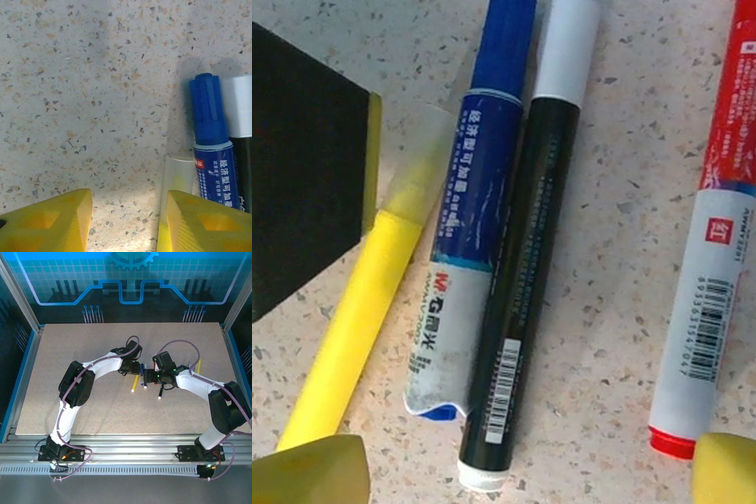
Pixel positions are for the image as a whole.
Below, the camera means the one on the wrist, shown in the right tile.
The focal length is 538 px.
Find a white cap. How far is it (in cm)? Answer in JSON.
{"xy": [570, 41], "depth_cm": 15.1}
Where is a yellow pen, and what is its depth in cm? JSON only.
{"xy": [355, 340], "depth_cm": 16.8}
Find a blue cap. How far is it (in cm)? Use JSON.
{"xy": [509, 27], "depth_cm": 15.6}
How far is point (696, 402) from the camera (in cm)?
13.5
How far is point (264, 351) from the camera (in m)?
0.190
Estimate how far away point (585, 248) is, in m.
0.160
